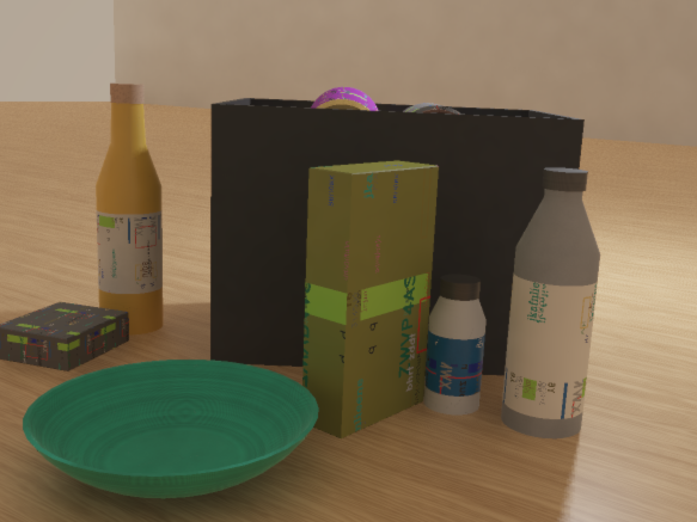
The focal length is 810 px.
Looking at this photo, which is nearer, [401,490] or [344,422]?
[401,490]

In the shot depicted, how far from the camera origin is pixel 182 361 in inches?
23.44

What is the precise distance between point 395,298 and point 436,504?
156 millimetres

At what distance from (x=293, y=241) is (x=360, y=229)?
0.15 metres

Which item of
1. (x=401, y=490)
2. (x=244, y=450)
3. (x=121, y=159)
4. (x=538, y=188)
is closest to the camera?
(x=401, y=490)

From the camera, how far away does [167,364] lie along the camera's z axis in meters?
0.59

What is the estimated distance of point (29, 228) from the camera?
123.9 centimetres

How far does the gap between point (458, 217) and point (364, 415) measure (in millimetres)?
189

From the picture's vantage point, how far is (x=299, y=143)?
2.161 ft

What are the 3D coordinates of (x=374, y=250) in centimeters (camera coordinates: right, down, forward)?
(1.8, -0.7, 55.4)

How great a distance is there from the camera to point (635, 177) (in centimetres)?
232.1

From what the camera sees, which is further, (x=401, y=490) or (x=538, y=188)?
(x=538, y=188)

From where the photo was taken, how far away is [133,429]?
1.817 ft

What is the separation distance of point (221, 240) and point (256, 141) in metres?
0.09

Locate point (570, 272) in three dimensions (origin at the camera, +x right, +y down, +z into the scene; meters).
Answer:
(0.151, 0.008, 0.552)

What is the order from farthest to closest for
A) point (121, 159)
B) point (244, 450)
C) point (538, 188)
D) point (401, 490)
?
point (121, 159)
point (538, 188)
point (244, 450)
point (401, 490)

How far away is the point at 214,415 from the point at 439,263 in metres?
0.23

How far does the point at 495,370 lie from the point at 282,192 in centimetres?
23.7

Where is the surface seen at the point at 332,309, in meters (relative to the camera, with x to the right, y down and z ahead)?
(-0.011, 0.033, 0.551)

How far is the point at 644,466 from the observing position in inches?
21.33

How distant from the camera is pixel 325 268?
54.9cm

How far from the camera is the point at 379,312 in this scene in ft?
1.87
